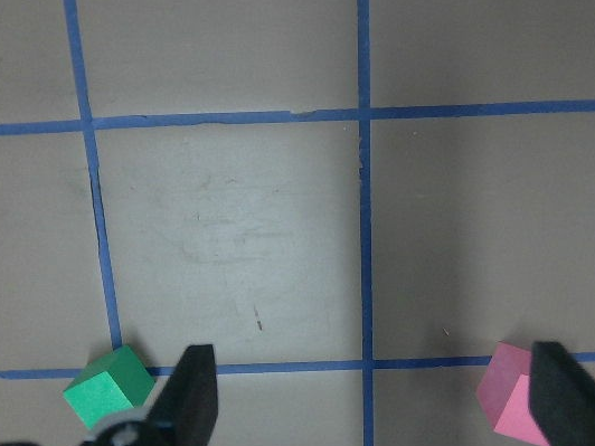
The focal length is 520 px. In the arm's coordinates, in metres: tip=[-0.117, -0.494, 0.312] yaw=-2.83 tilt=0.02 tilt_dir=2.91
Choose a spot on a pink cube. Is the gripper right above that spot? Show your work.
Pink cube: pixel (502, 391)
Spot straight below the gripper: (348, 195)
Gap right in the image ~ 0.134 m
Gap up in the image ~ -0.171 m
Image right, in the arm's axes = (cos(yaw), sin(yaw)) = (cos(-2.83), sin(-2.83)) = (-0.952, -0.307)
Image up, in the arm's axes = (-sin(yaw), cos(yaw)) = (0.307, -0.952)
Move = gap right * image right + gap up * image up = 0.134 * (-0.952, -0.307) + (-0.171) * (0.307, -0.952) = (-0.180, 0.122) m
New position = tip + move = (-0.117, -0.494) + (-0.180, 0.122) = (-0.297, -0.372) m
Length of the move = sqrt((-0.180)**2 + 0.122**2) = 0.217 m
Lined up (within 0.02 m)? 0.217 >= 0.02, so no
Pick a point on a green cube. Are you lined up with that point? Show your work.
Green cube: pixel (115, 382)
Spot straight below the gripper: (348, 195)
Gap right in the image ~ -0.205 m
Gap up in the image ~ -0.157 m
Image right, in the arm's axes = (cos(yaw), sin(yaw)) = (cos(-2.83), sin(-2.83)) = (-0.952, -0.307)
Image up, in the arm's axes = (-sin(yaw), cos(yaw)) = (0.307, -0.952)
Move = gap right * image right + gap up * image up = -0.205 * (-0.952, -0.307) + (-0.157) * (0.307, -0.952) = (0.147, 0.212) m
New position = tip + move = (-0.117, -0.494) + (0.147, 0.212) = (0.030, -0.282) m
Length of the move = sqrt(0.147**2 + 0.212**2) = 0.258 m
Lined up (within 0.02 m)? 0.258 >= 0.02, so no
